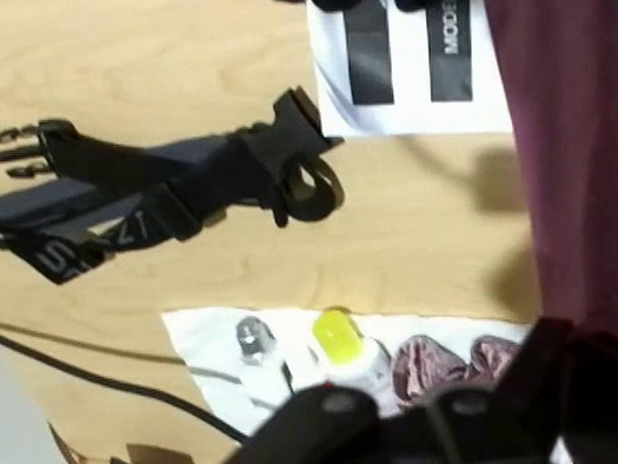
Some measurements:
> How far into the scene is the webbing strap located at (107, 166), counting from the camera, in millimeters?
482 millimeters from the camera.
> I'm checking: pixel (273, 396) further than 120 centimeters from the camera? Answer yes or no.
no
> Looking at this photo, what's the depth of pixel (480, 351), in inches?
Maybe 18.9 inches.
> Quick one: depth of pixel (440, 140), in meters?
About 0.413 meters from the camera.
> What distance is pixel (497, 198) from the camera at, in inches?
About 16.6 inches.
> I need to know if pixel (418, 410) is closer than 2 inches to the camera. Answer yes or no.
no
